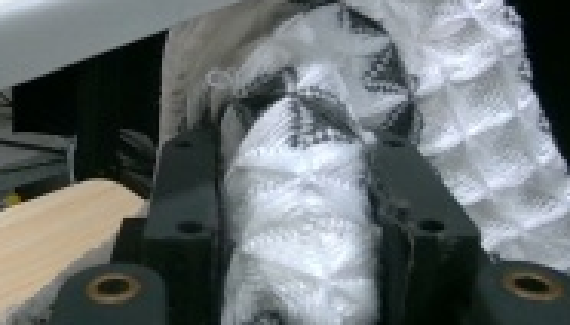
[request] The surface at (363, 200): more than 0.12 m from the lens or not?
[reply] no
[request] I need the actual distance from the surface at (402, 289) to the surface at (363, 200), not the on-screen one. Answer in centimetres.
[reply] about 1.4 cm
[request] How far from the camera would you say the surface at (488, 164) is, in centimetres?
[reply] about 13.1 cm
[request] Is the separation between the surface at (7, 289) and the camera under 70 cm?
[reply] yes
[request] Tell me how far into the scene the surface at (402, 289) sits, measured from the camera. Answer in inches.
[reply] about 3.2 in
